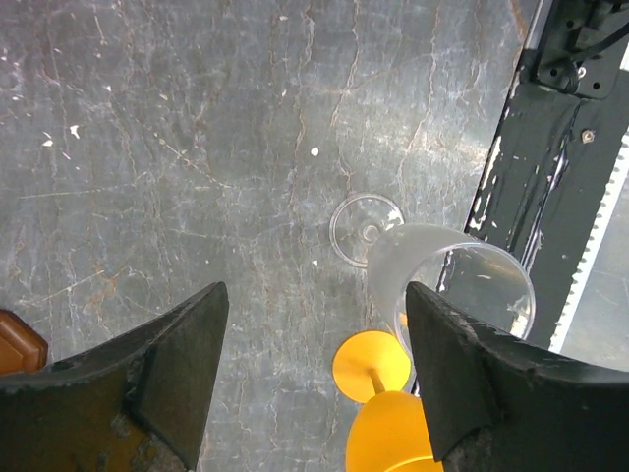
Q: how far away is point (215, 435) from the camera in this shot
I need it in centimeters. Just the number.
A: 37.1
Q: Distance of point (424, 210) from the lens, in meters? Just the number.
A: 0.347
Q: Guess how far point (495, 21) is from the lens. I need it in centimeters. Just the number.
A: 32.3
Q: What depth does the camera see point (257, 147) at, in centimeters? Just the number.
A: 33.0
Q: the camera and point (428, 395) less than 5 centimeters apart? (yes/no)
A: No.
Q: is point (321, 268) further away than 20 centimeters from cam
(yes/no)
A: Yes.
